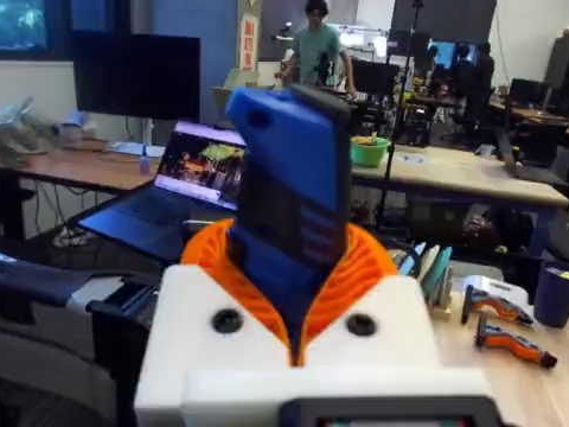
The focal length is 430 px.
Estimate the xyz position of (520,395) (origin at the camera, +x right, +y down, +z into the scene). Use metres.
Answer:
(0.333, 0.257, 0.612)

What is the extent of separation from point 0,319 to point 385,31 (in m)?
5.450

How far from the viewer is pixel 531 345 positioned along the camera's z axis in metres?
0.691

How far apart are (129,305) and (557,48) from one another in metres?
6.418

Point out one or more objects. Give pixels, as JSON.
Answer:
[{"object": "screwdriver", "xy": [288, 178]}]

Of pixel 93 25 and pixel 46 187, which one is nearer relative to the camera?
pixel 46 187

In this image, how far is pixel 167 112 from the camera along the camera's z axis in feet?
5.872

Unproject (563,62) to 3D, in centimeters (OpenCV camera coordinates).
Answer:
(338.1, -183.5, 518.9)

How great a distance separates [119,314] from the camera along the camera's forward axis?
343mm

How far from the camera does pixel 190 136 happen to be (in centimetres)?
114.8

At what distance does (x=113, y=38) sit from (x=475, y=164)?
1.960m

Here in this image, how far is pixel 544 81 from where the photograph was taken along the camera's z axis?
540.4cm

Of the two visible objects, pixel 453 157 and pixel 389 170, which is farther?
pixel 453 157

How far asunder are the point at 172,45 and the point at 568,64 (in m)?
5.272

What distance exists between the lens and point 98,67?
1793 mm

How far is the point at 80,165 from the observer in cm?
164.5

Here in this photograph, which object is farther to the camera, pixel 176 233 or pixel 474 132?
pixel 474 132

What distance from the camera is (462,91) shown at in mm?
4902
